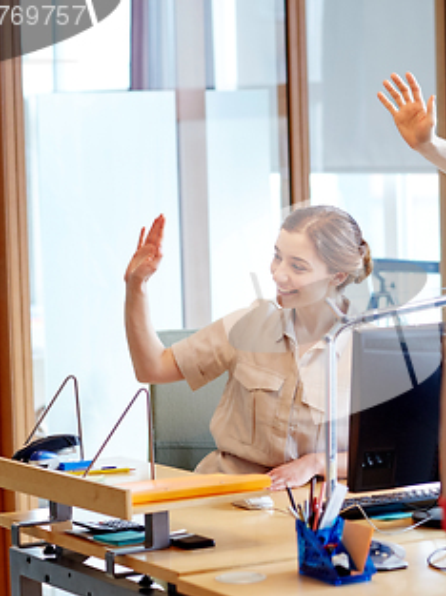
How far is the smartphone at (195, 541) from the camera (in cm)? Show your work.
Edge pixels: (170, 541), (214, 541)
Real span across the line of sight ≈ 6.9 cm
Span in the image = 214 - 170 = 44 px
Focal length ≈ 2580 px
Distance from the camera = focal length * real span / span in the image = 2580 * 6.9 / 44 = 404.6 cm
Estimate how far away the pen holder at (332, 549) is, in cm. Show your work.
Edge pixels: (298, 569), (376, 569)
Real span across the line of sight ≈ 11.5 cm
Span in the image = 376 - 298 = 78 px
Distance from the camera = focal length * real span / span in the image = 2580 * 11.5 / 78 = 380.4 cm
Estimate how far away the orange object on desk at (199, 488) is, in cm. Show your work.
Edge pixels: (130, 494), (269, 477)
Real span across the line of sight ≈ 21.6 cm
Span in the image = sqrt((269 - 130)^2 + (494 - 477)^2) = 140 px
Distance from the camera = focal length * real span / span in the image = 2580 * 21.6 / 140 = 398.1 cm
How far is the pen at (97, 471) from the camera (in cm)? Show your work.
Edge pixels: (59, 470), (132, 468)
Real span across the line of sight ≈ 11.8 cm
Span in the image = sqrt((132 - 59)^2 + (470 - 468)^2) = 73 px
Distance from the camera = focal length * real span / span in the image = 2580 * 11.8 / 73 = 417.0 cm
